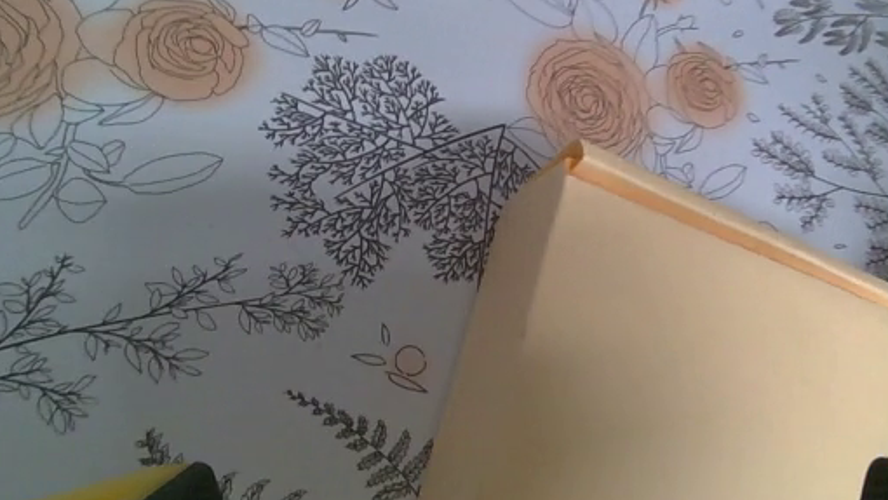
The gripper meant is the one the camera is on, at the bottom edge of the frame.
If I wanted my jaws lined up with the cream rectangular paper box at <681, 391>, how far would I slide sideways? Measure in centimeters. right: 2.9 centimeters
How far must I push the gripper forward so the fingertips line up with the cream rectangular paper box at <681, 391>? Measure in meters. 0.040 meters
